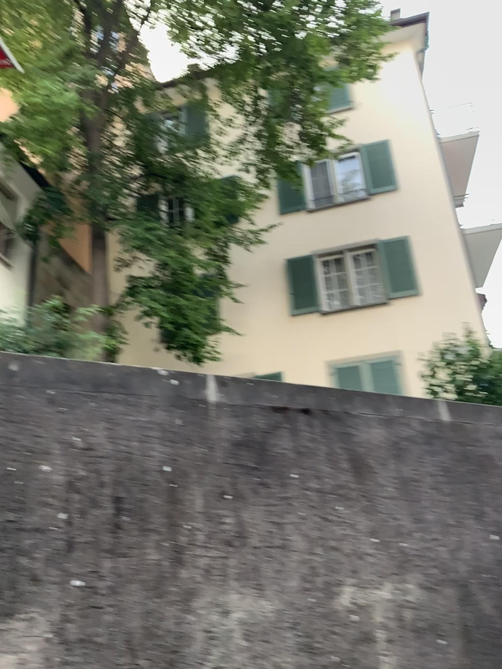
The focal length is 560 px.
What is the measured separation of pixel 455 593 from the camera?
3051mm

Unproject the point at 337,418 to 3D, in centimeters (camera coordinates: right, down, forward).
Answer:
(48, 48, 317)

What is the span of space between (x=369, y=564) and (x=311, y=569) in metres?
0.37

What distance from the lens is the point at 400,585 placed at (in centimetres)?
288

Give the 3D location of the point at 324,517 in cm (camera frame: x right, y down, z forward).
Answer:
(36, 93, 282)

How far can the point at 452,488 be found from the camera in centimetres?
341

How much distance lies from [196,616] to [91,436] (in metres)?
0.84

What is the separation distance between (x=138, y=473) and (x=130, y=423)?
8.7 inches

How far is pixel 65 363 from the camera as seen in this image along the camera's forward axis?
7.97 ft

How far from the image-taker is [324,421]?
3.11 m

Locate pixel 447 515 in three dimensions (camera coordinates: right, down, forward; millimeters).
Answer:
(1144, 1068, 3293)

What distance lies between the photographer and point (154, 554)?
228 centimetres

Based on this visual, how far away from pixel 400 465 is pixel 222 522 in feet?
4.12

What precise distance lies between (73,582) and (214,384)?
1.10m

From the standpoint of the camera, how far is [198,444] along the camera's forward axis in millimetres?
2623

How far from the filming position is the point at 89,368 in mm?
2480

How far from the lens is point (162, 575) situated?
7.42ft

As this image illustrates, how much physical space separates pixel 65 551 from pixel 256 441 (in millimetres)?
1041
